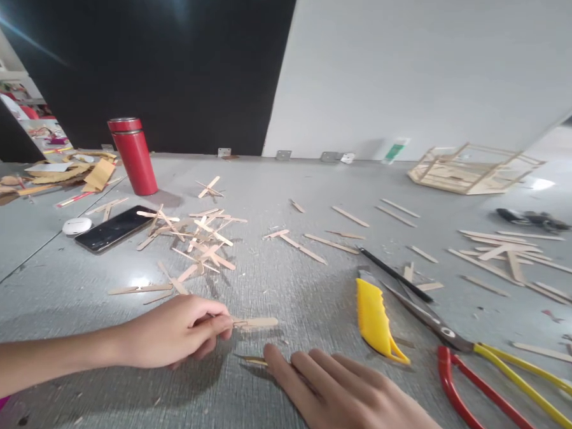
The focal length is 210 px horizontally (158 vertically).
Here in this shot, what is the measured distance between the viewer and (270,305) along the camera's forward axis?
0.292 metres

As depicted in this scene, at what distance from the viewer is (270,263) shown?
1.177ft

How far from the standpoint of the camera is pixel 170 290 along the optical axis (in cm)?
26.1

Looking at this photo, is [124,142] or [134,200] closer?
[124,142]

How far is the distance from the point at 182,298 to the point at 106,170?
58.4cm

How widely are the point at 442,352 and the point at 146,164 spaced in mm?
598

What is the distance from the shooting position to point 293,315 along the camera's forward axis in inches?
11.48

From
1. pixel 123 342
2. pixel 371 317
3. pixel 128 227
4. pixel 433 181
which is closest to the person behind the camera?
pixel 123 342

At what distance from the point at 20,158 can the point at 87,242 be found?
63.9 cm

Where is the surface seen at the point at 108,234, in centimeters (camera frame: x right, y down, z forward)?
(-32.8, 5.0, 30.6)

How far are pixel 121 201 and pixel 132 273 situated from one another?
0.273 meters

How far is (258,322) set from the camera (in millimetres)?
246

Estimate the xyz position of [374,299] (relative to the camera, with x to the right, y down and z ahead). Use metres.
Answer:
(0.107, 0.148, 0.334)

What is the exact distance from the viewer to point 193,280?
0.936ft

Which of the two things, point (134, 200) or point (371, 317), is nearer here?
point (371, 317)

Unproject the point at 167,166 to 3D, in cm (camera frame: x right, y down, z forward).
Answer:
(-38.8, -22.3, 62.0)

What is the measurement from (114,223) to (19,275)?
18.6cm

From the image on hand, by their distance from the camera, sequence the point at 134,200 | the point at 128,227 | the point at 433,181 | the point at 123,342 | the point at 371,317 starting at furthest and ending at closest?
1. the point at 433,181
2. the point at 134,200
3. the point at 128,227
4. the point at 371,317
5. the point at 123,342

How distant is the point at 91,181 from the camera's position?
409mm

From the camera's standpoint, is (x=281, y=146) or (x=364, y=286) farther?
(x=281, y=146)

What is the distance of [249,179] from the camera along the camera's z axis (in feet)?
2.037

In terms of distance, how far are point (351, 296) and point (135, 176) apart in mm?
513

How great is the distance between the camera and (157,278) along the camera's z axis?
10.61 inches
